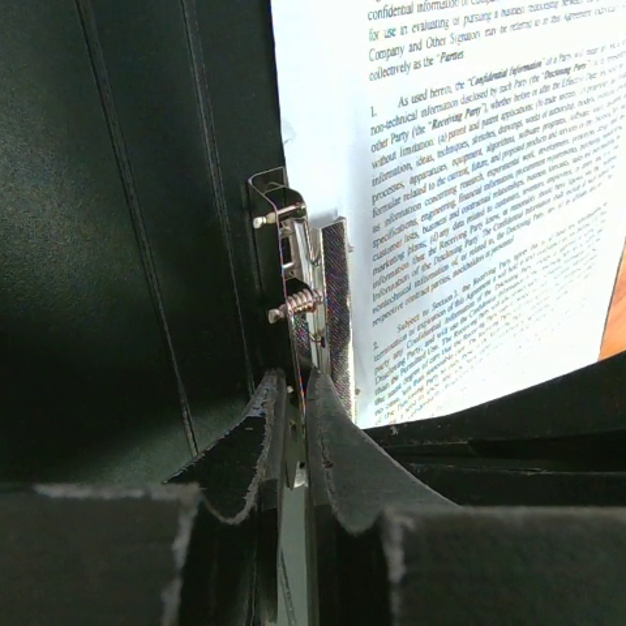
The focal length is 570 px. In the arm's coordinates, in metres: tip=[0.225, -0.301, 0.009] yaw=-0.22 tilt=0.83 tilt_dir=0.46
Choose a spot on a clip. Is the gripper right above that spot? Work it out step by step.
Clip: pixel (305, 281)
Spot straight below the gripper: (281, 375)
Error right in the image ≈ 0.003 m
Error up in the image ≈ 0.028 m
Image right, in the arm's axes = (cos(yaw), sin(yaw)) = (cos(-0.22), sin(-0.22)) = (0.976, -0.218)
Image up, in the arm's axes = (-sin(yaw), cos(yaw)) = (0.218, 0.976)
Move = error right × image right + error up × image up = 0.003 × (0.976, -0.218) + 0.028 × (0.218, 0.976) = (0.009, 0.027) m
Goal = tip + move = (0.225, -0.301) + (0.009, 0.027) = (0.234, -0.274) m
Distance to move = √(0.009² + 0.027²) = 0.028 m
Lined up (within 0.02 m)? 0.028 ≥ 0.02, so no
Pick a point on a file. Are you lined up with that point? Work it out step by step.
File: pixel (480, 168)
Spot straight below the gripper: (281, 375)
Error right in the image ≈ 0.082 m
Error up in the image ≈ 0.048 m
Image right, in the arm's axes = (cos(yaw), sin(yaw)) = (cos(-0.22), sin(-0.22)) = (0.976, -0.218)
Image up, in the arm's axes = (-sin(yaw), cos(yaw)) = (0.218, 0.976)
Move = error right × image right + error up × image up = 0.082 × (0.976, -0.218) + 0.048 × (0.218, 0.976) = (0.090, 0.029) m
Goal = tip + move = (0.225, -0.301) + (0.090, 0.029) = (0.315, -0.272) m
Distance to move = √(0.090² + 0.029²) = 0.095 m
Lined up (within 0.02 m)? 0.095 ≥ 0.02, so no
